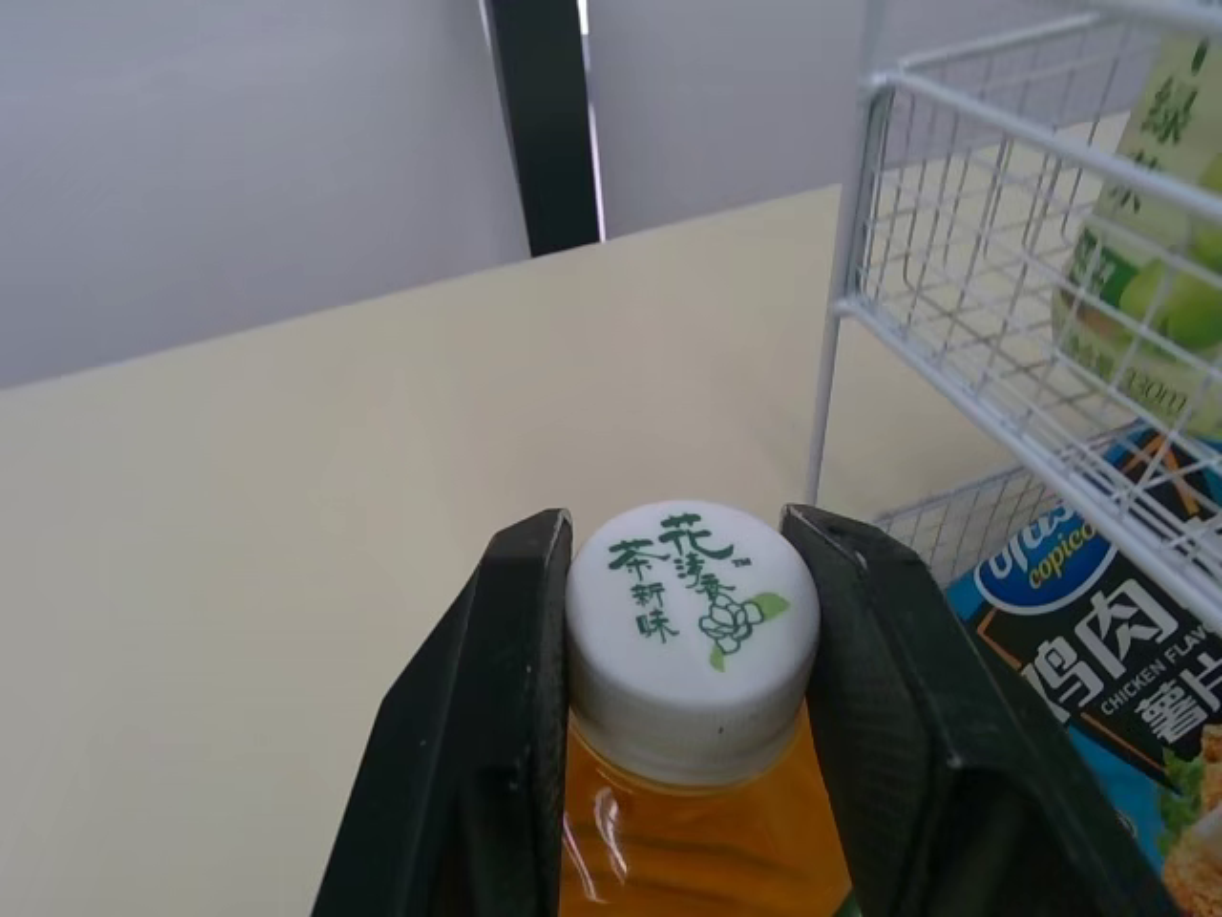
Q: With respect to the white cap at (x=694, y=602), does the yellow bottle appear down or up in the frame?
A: down
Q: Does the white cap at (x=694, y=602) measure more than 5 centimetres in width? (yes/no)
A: No.
